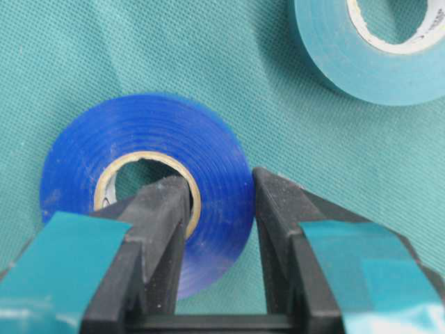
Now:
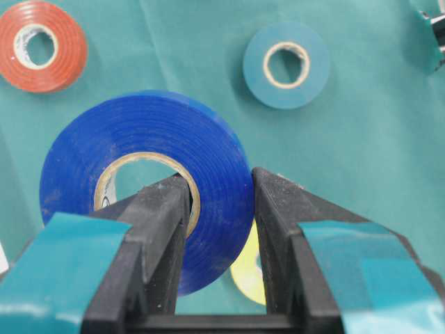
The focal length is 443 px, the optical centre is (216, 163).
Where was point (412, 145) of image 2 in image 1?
out of view
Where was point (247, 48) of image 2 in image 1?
out of view
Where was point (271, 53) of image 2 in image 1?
out of view
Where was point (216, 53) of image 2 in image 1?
out of view
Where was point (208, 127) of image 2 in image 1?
moved
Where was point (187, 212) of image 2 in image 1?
moved
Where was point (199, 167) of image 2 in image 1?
moved
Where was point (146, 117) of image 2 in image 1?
moved
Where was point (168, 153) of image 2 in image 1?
moved
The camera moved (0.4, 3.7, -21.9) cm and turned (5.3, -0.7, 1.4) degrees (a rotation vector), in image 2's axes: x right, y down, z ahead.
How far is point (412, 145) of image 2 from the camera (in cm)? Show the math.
Same point in image 1: out of view, so can't triangulate
Depth ≈ 38.7 cm
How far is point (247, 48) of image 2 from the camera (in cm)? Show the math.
Same point in image 1: out of view, so can't triangulate
Depth ≈ 36.8 cm
